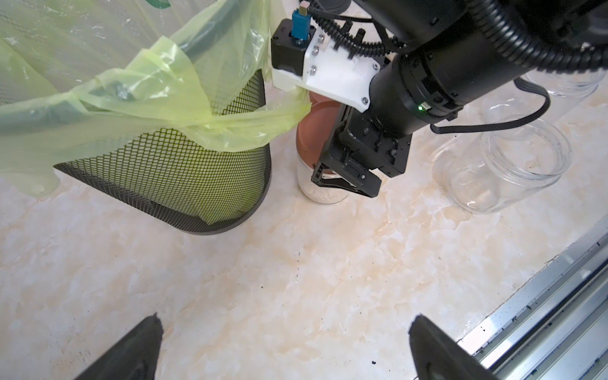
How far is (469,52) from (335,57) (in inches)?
3.17

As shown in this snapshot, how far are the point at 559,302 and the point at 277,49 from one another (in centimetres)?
42.8

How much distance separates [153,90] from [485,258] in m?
0.403

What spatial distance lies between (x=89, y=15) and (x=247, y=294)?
318 millimetres

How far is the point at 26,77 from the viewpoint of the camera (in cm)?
17.8

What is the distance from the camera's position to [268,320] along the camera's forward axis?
312mm

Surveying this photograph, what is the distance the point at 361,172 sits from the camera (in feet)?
0.747

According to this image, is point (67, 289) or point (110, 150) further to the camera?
point (67, 289)

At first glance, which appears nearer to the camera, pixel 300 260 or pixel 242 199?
pixel 242 199

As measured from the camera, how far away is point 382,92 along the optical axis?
184 mm

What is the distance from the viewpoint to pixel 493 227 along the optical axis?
0.364 metres

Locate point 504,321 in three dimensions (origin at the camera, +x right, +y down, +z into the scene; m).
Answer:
(0.237, 0.146, 0.321)

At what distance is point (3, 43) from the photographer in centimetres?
17.0

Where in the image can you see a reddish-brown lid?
[313,132]

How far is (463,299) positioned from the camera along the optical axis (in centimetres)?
32.7

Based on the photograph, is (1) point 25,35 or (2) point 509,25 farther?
(1) point 25,35

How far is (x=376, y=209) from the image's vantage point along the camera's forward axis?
1.213ft

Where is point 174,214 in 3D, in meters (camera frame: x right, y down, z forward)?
(-0.133, 0.023, 0.250)
